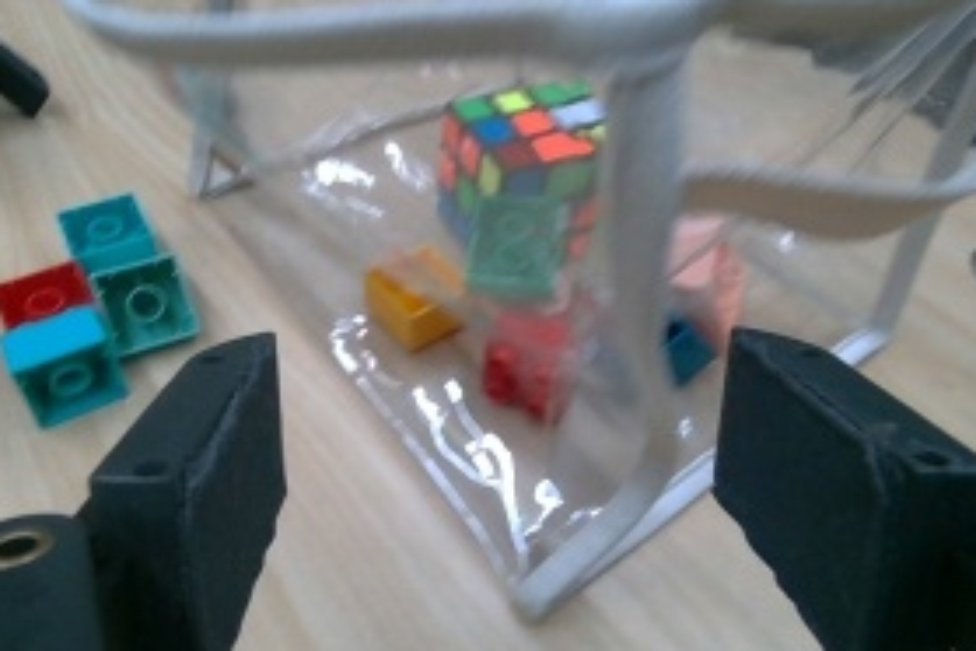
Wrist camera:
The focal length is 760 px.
Q: If this photo were flipped vertically, which side would the cyan block at (61, 362) be on, right or left?
[a] right
[b] left
A: b
Q: For someone being photographed and looking back at this camera, is the red block at (29, 299) on their left or right?
[a] right
[b] left
A: a
Q: Sliding the red block at (29, 299) straight sideways out of the frame, which way is the shorter trip, right or left?
[a] left
[b] right
A: a
